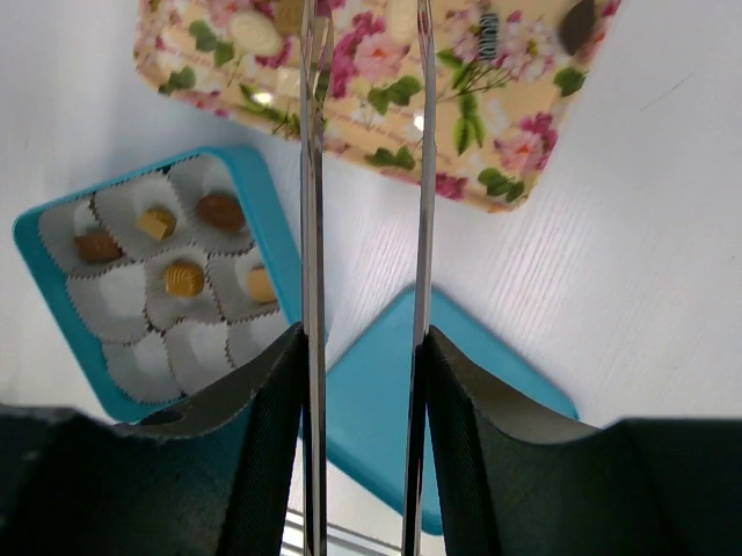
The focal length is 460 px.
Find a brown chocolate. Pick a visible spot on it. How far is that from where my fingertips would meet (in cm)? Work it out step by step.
Where the fingertips would meet: pixel (364, 332), depth ≈ 14.9 cm
Brown chocolate: pixel (217, 209), depth ≈ 33.8 cm
Forward = object depth - fingertip depth = 33.8 - 14.9 = 18.9 cm
Right of the fingertips ≈ -11.3 cm
Down from the fingertips ≈ -6.9 cm
Total distance = √(forward² + right² + down²) = √(18.9² + (-11.3)² + (-6.9)²) = 23.1 cm
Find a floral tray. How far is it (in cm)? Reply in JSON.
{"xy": [503, 104], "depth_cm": 30.4}
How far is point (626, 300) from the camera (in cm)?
33.6
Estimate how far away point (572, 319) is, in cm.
34.7
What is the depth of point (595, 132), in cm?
30.4
